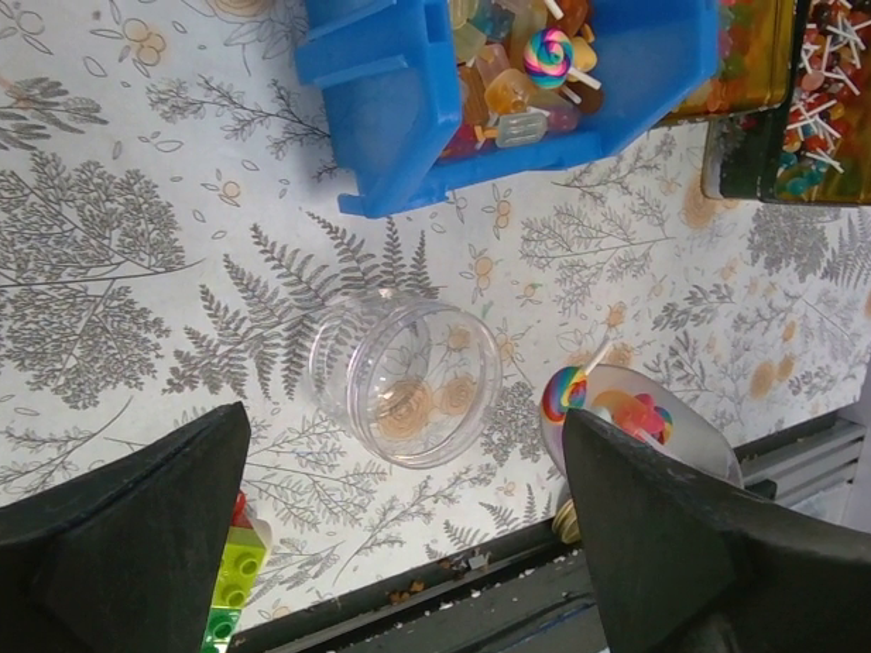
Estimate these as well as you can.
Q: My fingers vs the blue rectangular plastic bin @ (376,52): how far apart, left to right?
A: Left by 0.4 inches.
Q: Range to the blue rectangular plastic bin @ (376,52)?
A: About 8.4 inches.
